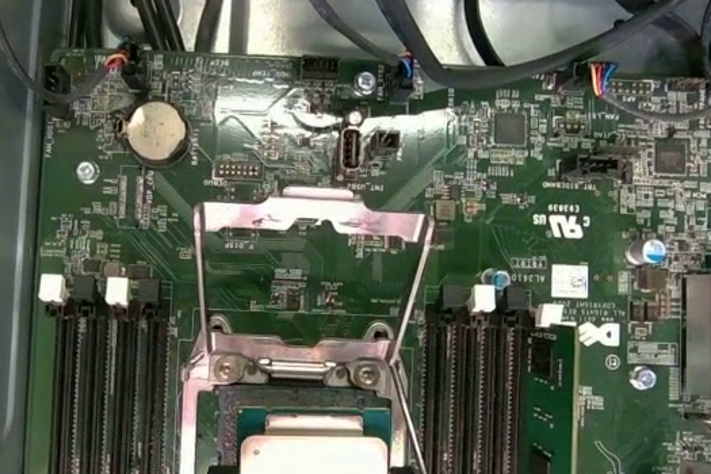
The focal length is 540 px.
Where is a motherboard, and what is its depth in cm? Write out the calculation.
Position in the image: (559, 210)
Edge pixels: (37, 302), (685, 321)
Apparent span = √((685 − 37)² + (321 − 302)²) = 648 px
Physical span ≈ 22.4 cm
Depth = focal length × physical span / apparent span = 540 × 22.4 / 648 = 18.7 cm
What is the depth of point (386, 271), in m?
0.185
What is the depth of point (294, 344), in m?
0.182
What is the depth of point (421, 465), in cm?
17.9
